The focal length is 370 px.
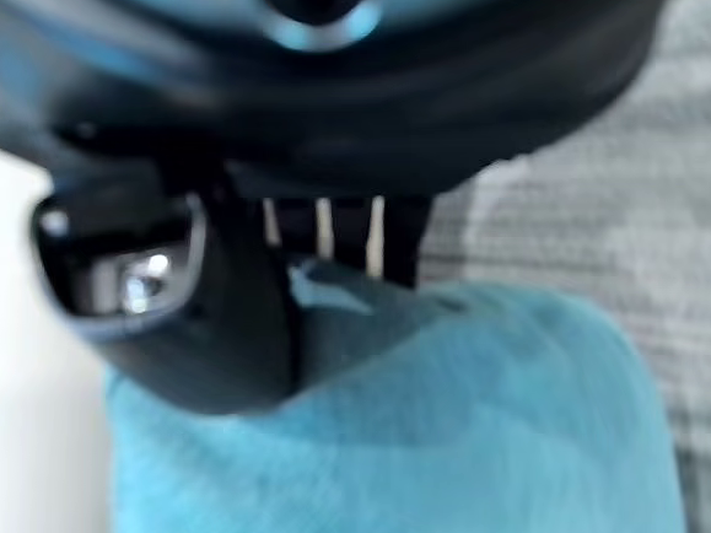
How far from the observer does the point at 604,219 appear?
32.4 cm

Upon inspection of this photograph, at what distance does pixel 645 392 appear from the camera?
0.361 ft

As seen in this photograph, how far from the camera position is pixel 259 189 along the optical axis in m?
0.07

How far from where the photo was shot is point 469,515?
0.255 feet

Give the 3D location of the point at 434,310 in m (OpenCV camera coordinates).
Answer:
(0.021, 0.012, 0.101)

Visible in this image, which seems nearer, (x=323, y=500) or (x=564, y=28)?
(x=564, y=28)

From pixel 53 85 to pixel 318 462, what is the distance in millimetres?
78

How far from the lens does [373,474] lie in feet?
0.25

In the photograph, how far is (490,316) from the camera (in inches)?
4.09

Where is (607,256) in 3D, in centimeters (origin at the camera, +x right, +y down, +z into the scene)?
(21.2, -0.9, 32.2)

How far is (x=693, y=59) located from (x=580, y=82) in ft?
1.18

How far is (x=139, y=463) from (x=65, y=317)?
0.155ft

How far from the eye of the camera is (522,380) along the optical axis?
9.5 centimetres

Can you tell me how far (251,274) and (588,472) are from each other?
92mm

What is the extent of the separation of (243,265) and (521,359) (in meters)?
0.07

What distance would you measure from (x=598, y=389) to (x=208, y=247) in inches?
4.19

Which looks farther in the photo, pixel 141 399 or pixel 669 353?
pixel 669 353

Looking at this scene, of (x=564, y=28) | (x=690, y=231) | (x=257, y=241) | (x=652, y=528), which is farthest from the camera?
(x=690, y=231)

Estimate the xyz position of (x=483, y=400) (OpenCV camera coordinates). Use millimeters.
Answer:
(30, 32, 89)

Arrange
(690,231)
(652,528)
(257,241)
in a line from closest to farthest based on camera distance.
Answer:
1. (257,241)
2. (652,528)
3. (690,231)

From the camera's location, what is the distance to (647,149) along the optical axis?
31.0cm

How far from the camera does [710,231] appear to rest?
11.27 inches

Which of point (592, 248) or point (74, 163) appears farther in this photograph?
point (592, 248)
